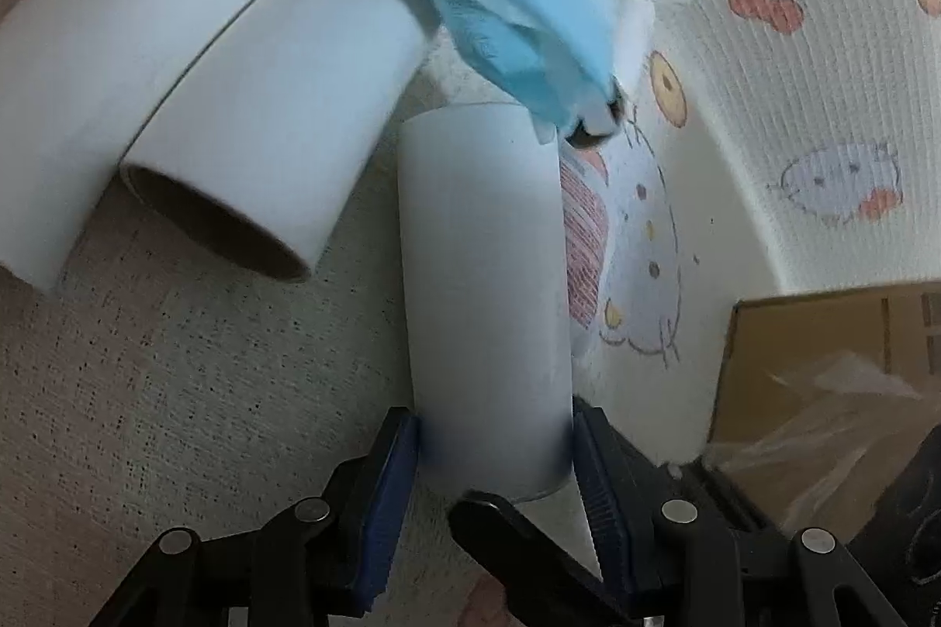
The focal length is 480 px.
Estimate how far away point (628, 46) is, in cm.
18.1
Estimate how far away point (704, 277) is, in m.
0.30
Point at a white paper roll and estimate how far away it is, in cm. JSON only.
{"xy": [479, 183], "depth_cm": 10.9}
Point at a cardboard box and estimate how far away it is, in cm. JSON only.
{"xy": [832, 386], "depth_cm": 23.8}
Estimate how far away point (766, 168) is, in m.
0.39
